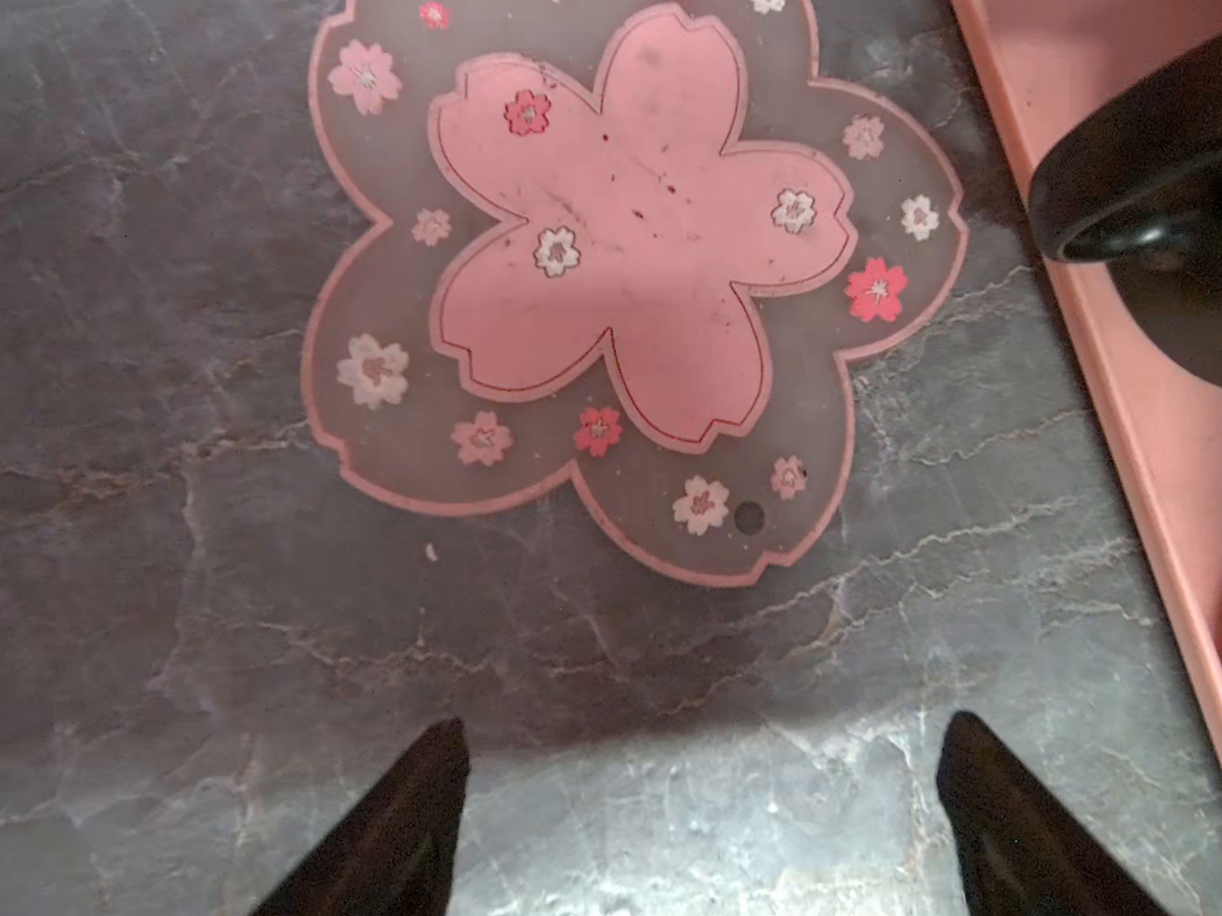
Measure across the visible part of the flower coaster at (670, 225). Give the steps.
Real size: about 14.6 cm
Edges: (322, 144), (938, 303)
Size in pixels = sqrt((938 - 322)^2 + (303 - 144)^2) = 636 px
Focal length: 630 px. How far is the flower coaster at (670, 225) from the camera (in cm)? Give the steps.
Depth = focal length * real size / size in pixels = 630 * 14.6 / 636 = 14.5 cm
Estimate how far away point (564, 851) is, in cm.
12.5
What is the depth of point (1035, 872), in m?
0.07
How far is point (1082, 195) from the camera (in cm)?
11.0
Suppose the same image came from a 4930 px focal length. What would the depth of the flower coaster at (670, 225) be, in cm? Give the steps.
Depth = focal length * real size / size in pixels = 4930 * 14.6 / 636 = 113.2 cm
